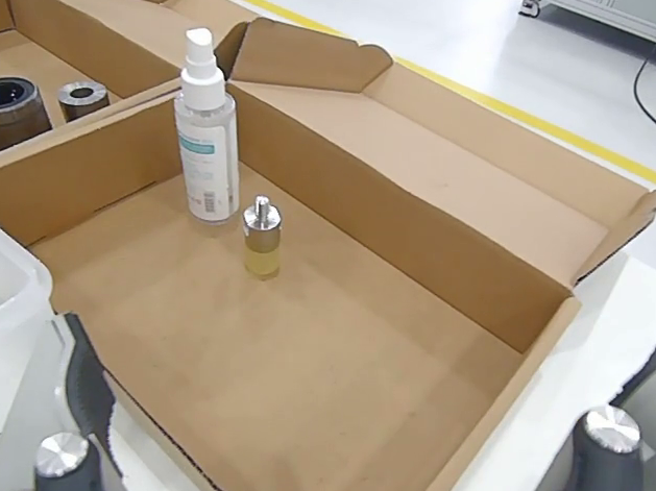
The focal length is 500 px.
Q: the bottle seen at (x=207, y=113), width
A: 1.6 inches
